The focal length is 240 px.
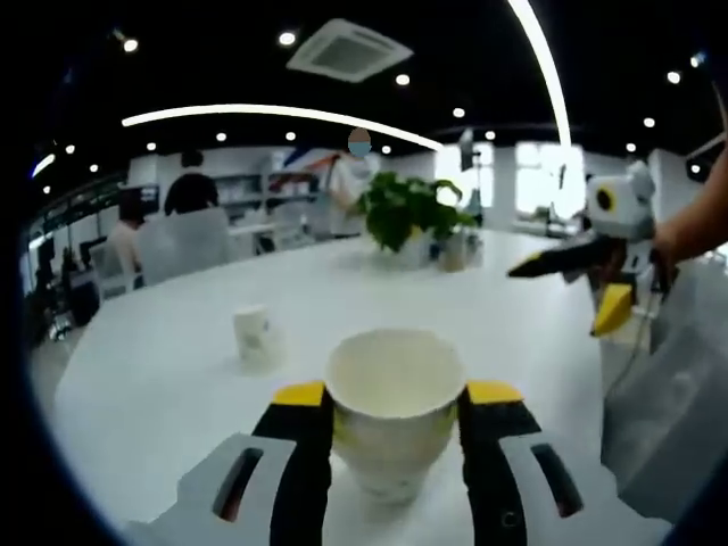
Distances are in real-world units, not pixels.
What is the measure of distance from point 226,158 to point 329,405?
214.25 inches

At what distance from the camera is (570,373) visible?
244 millimetres

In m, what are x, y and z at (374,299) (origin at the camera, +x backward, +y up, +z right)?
(-0.518, -0.043, -0.028)

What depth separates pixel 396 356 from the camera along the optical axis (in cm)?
12.9

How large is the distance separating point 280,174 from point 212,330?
5283 mm

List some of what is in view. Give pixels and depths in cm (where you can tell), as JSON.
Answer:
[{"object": "single small cup", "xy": [253, 337], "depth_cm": 25.4}, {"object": "white paper cup", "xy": [395, 400]}, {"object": "potted green plant", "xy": [410, 213], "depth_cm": 66.7}, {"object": "white table", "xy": [160, 375]}]

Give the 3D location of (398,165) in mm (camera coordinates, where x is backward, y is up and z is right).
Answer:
(-6211, 3158, 300)

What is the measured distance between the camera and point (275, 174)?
453.0 cm

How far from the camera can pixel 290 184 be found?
15.832 ft

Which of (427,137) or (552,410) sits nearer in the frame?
(552,410)

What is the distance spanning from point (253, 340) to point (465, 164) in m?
2.224

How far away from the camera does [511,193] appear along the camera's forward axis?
4.576 meters

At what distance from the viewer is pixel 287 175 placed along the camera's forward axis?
4.732m

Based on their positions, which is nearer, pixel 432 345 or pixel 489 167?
pixel 432 345

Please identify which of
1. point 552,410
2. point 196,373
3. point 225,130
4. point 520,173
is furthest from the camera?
point 520,173

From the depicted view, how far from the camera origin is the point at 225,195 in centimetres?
382.3

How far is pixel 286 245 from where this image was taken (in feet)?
8.770

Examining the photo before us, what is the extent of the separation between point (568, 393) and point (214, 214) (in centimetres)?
124.2
